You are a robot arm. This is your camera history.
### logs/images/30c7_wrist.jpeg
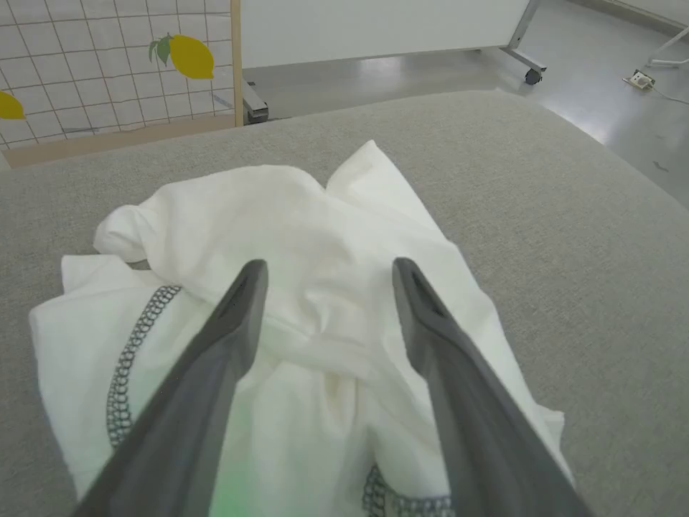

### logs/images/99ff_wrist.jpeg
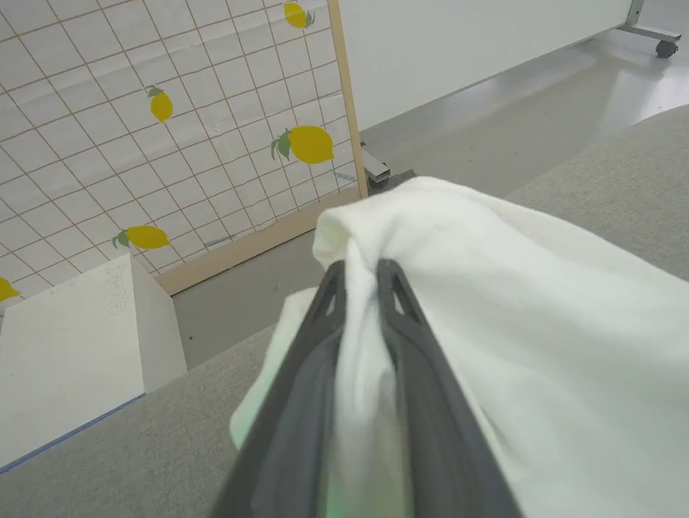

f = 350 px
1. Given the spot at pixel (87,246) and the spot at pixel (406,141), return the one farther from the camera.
The spot at pixel (406,141).
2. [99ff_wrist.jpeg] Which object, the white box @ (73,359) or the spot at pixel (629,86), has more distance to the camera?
The spot at pixel (629,86).
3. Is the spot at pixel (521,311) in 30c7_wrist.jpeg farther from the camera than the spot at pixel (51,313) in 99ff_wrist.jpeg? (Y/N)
N.
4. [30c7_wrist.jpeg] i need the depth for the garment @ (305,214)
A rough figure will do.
Approximately 15 cm.
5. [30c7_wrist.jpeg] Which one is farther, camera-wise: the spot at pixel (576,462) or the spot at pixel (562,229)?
The spot at pixel (562,229).
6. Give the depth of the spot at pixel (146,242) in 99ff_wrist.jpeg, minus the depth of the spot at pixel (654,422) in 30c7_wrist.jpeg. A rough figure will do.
43 cm.
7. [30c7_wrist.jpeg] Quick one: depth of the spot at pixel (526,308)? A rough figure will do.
Approximately 23 cm.
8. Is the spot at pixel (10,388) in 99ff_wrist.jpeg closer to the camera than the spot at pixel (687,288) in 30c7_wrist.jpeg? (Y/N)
N.
